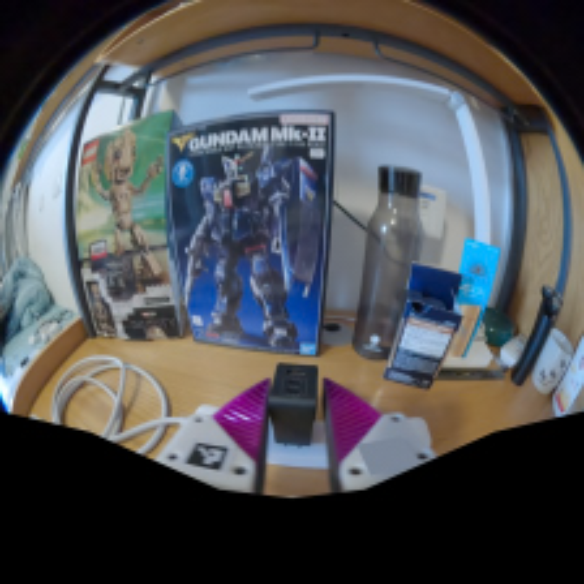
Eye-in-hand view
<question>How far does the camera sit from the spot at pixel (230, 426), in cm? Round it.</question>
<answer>9 centimeters</answer>
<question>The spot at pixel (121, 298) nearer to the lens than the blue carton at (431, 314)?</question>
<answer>No</answer>
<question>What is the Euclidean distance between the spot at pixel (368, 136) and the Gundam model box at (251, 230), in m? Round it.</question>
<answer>0.29 meters</answer>
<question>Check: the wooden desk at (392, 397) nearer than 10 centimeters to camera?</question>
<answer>No</answer>
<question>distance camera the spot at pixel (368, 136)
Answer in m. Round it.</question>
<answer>0.32 meters</answer>
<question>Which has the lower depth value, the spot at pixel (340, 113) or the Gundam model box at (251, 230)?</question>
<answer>The Gundam model box at (251, 230)</answer>
